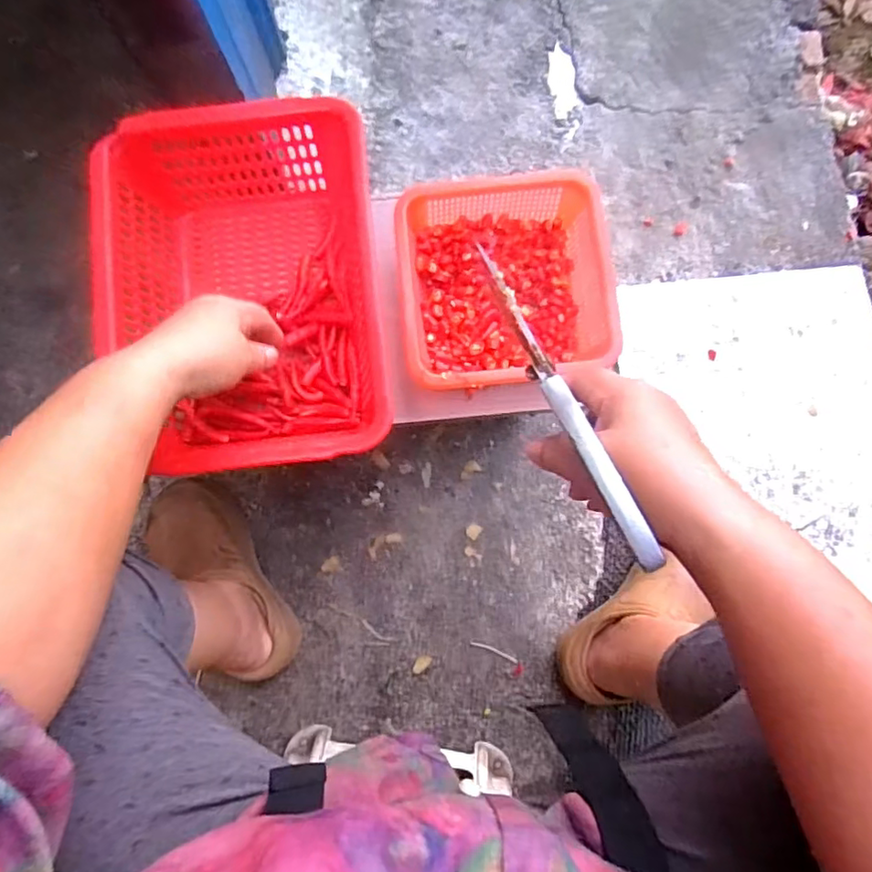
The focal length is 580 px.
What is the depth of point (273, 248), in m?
0.441
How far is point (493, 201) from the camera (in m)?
0.469
